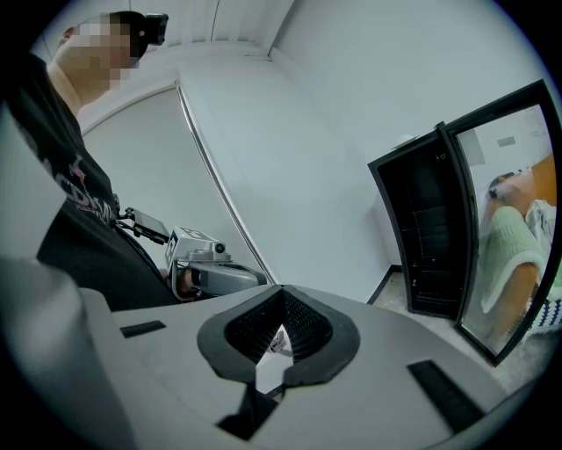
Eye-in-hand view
From this vantage point, how far off is point <206, 211>? Reply in plain English.
Point <206, 211> lies at roughly 26.7 inches from the camera.

What is the distance between the camera and point <176, 144>? Reply in plain English.
The range from the camera to point <176, 144> is 25.7 inches.

Find the distance between point <226, 216> and the camera. Reply in plain English.
Seen from the camera, point <226, 216> lies at a depth of 27.9 inches.

What is the distance between the camera and point <205, 224>? Reply in plain English.
The camera is separated from point <205, 224> by 26.3 inches.

Point <237, 240> is how far from the camera? Reply in plain English.
The depth at point <237, 240> is 28.0 inches.

So how far away from us is point <190, 273> in this picture? Reply in plain English.
The camera is separated from point <190, 273> by 6.4 inches.

If I'm looking through this camera, how far away is point <361, 125>? Reply in plain English.
As far as I can tell, point <361, 125> is 32.5 inches from the camera.

